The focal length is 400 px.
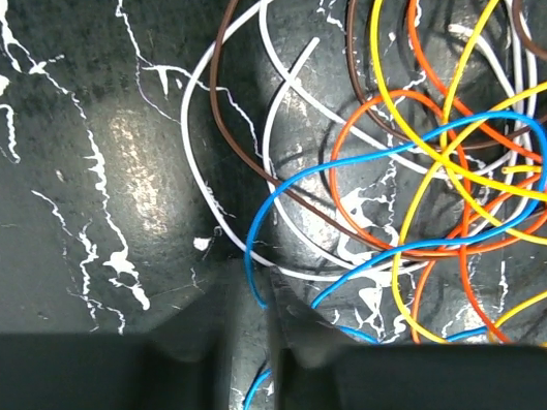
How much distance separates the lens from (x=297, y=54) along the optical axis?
0.127 metres

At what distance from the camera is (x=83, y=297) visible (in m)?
0.149

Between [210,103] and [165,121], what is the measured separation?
0.051 ft

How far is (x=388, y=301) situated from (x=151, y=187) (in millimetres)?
102

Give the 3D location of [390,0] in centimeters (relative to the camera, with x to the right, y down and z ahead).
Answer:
(3.5, -6.2, 12.5)

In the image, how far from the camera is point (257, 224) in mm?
136

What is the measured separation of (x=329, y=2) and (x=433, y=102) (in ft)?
0.149

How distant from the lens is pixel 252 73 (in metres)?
0.128

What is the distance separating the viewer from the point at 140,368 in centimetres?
3.4

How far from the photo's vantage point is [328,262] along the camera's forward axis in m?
0.154

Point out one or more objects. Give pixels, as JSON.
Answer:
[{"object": "blue cable", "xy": [247, 259]}]

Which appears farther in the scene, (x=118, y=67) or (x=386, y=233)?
(x=386, y=233)

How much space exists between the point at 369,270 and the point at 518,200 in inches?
2.39

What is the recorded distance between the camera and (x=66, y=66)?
12.2 centimetres

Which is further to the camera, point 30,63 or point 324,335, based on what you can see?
point 30,63

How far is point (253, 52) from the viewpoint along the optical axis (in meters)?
0.126

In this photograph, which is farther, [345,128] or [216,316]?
[345,128]

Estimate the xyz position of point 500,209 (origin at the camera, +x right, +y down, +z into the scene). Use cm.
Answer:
(8.5, 0.2, 15.3)
